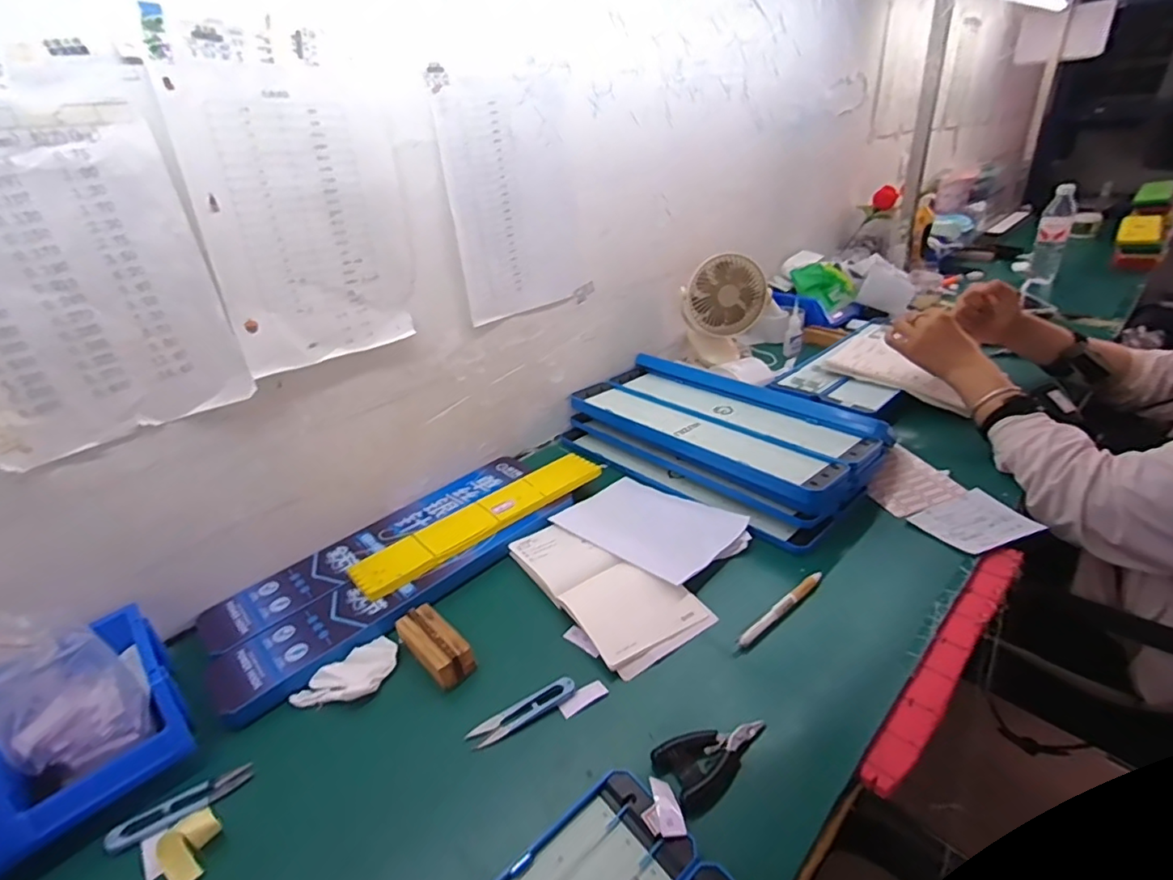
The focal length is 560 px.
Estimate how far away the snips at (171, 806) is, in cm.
45.8
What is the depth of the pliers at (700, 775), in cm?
45.5
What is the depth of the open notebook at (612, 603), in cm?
63.6
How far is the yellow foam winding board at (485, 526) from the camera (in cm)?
73.1
